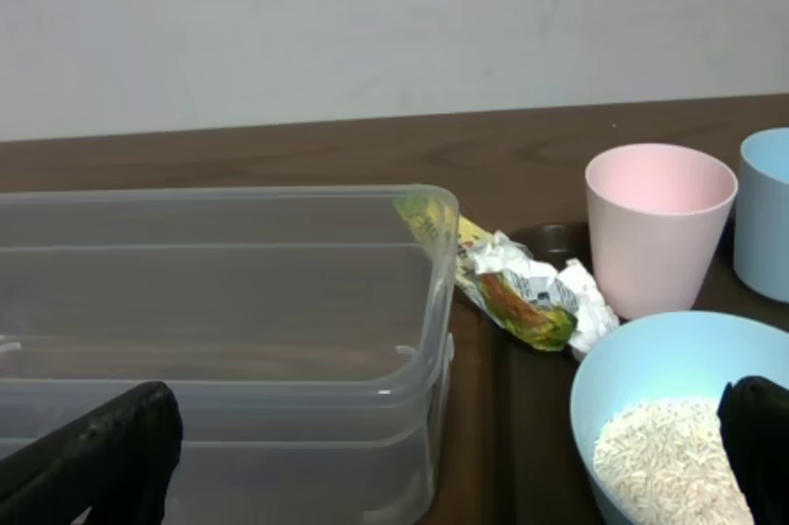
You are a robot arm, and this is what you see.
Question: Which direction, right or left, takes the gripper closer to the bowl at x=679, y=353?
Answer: Right

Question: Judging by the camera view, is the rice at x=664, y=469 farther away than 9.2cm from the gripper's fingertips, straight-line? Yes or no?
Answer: Yes

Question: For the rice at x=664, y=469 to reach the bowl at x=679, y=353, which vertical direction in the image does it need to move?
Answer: Up

